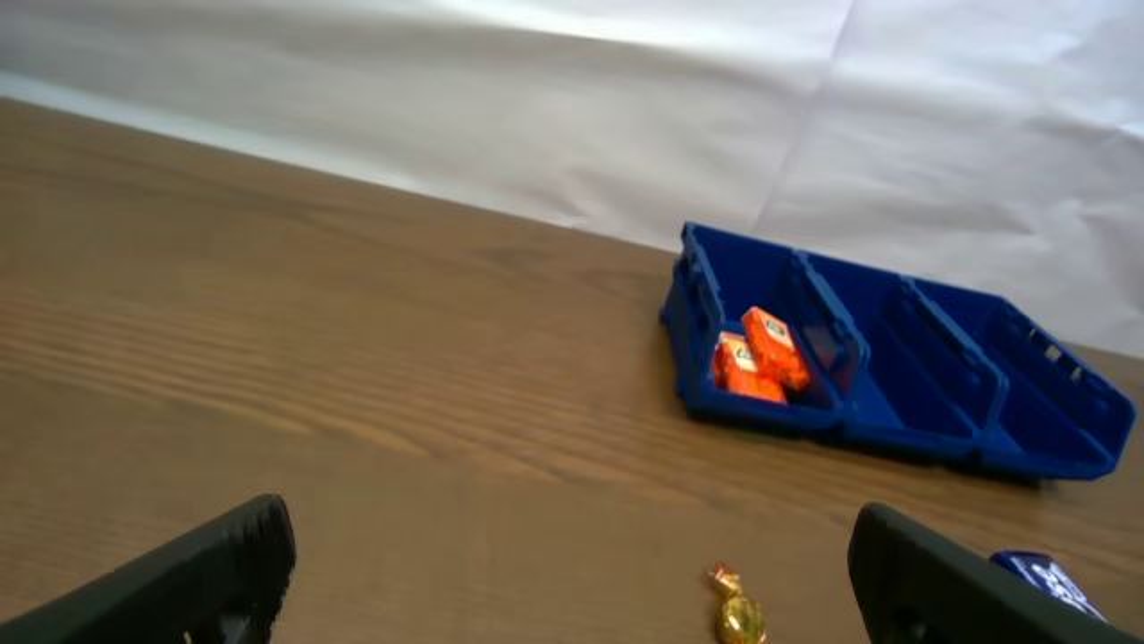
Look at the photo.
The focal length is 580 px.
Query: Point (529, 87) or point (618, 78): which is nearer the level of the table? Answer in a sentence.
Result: Point (529, 87) is lower.
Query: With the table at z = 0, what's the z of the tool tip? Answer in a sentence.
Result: The tips are 0.166 m up.
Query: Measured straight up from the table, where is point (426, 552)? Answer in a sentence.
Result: Its height is 0.000 m.
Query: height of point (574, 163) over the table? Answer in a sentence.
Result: It's 0.070 m up.
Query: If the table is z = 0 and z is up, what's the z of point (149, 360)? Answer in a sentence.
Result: It's 0.000 m up.
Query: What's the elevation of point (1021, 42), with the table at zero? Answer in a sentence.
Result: Its height is 0.263 m.
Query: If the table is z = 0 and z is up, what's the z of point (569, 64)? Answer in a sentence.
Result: Its height is 0.156 m.
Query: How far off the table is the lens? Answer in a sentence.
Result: The camera is at 0.247 m.
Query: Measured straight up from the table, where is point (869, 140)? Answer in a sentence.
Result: It's 0.157 m up.
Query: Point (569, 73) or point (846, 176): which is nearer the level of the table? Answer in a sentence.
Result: It's point (846, 176).
